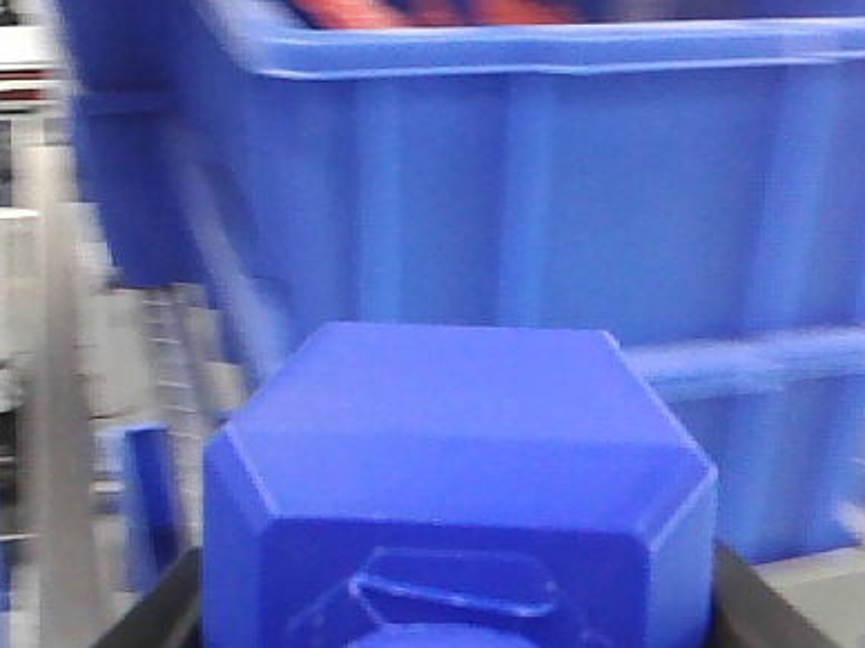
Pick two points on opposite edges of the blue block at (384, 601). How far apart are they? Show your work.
Actual span ≈ 4.4 cm
Opposite edges: (205, 597), (708, 611)
Span in the image = √((708 − 205)² + (611 − 597)²) = 503 px
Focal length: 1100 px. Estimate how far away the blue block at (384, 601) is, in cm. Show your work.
Distance from the camera = focal length × actual span / span in the image = 1100 × 4.4 / 503 = 9.6 cm
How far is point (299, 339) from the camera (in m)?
0.511
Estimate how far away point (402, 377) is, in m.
0.114
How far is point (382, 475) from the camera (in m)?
0.092
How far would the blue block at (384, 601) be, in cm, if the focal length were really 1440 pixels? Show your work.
Distance from the camera = focal length × actual span / span in the image = 1440 × 4.4 / 503 = 12.6 cm
